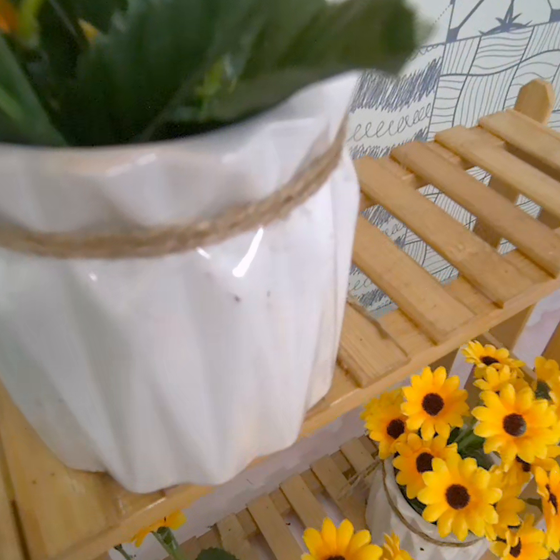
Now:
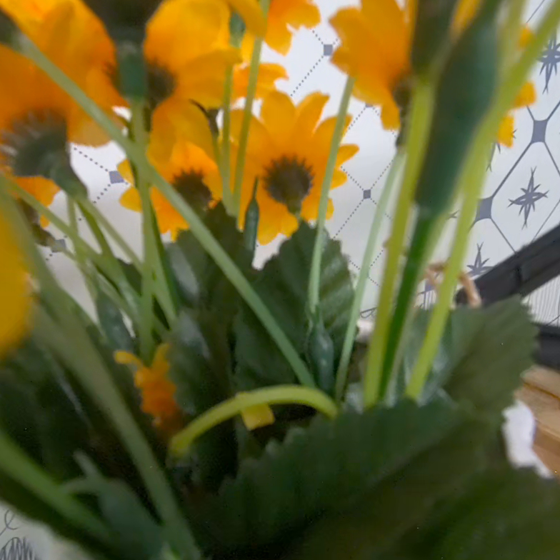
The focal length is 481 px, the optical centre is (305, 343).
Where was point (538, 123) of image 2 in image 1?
out of view
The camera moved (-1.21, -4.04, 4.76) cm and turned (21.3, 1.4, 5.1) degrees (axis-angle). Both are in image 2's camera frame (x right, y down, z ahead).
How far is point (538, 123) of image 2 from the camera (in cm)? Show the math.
In image 1: out of view, so can't triangulate
Depth by eye ≈ 43.4 cm
